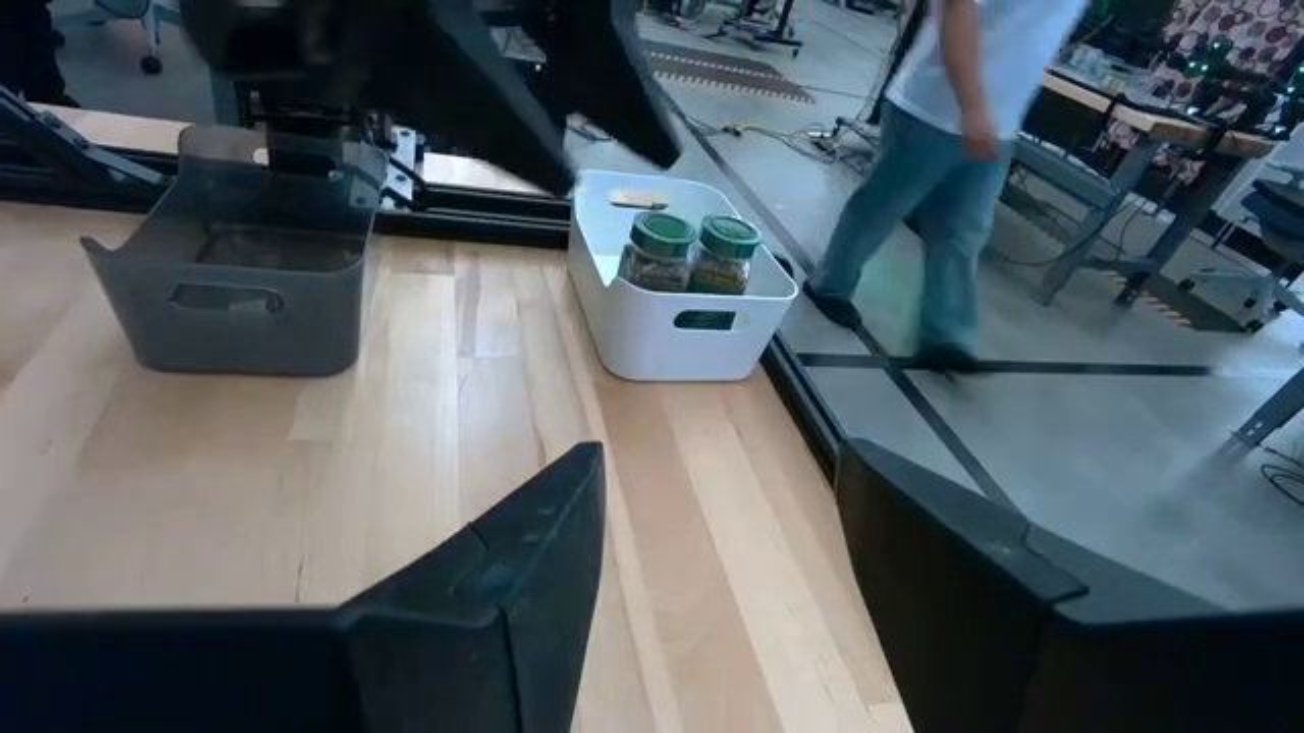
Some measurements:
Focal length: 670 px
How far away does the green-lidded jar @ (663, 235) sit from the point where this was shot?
439 millimetres
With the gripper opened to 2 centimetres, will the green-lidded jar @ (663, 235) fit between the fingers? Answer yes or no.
no
